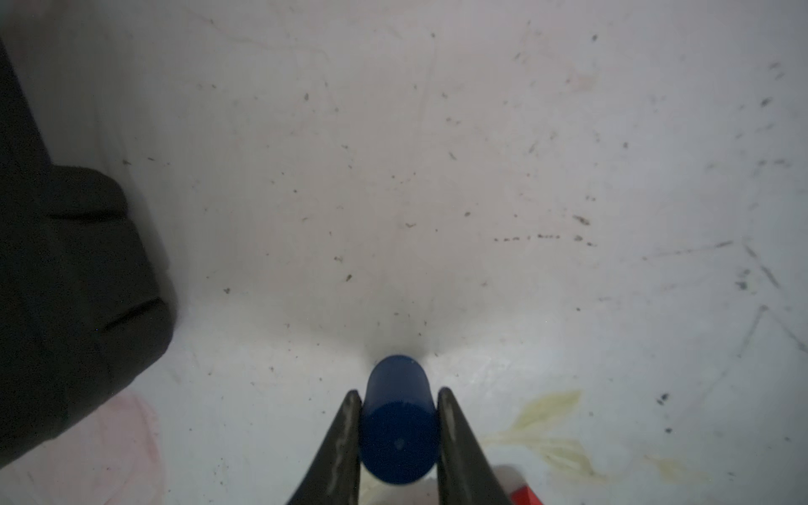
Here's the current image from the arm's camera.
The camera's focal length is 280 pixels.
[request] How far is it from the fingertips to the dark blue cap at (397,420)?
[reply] 1.8cm.
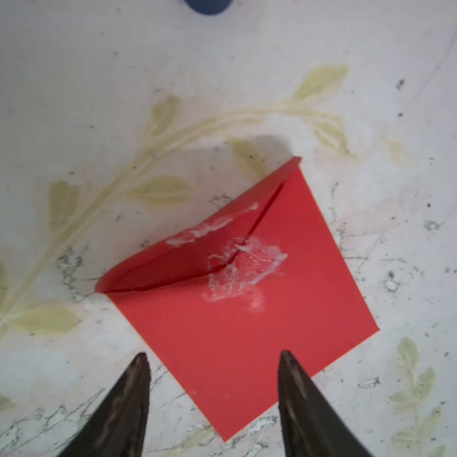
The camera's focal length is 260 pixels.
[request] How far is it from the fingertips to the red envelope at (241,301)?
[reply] 4.3cm.
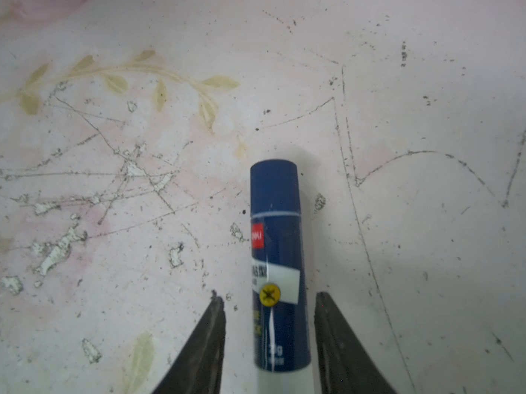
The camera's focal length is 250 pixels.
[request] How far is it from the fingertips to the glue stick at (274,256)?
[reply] 2.2cm.
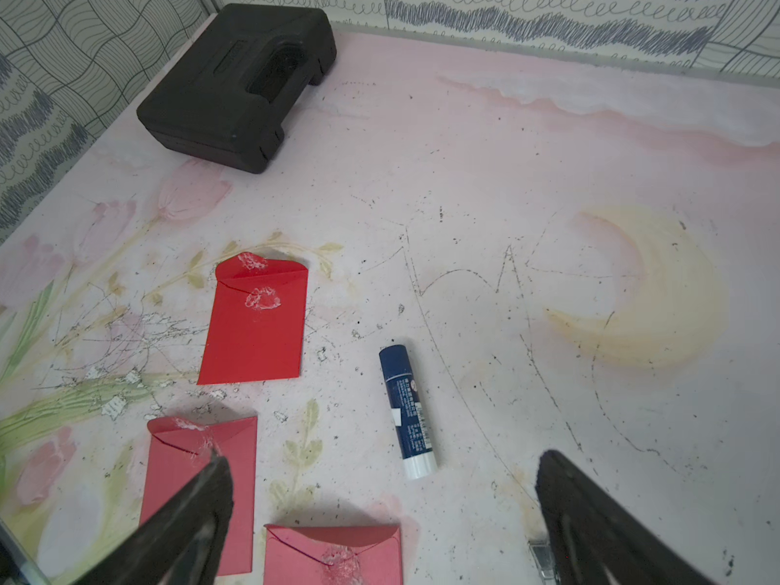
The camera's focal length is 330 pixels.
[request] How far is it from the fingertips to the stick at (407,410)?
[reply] 17.5cm.
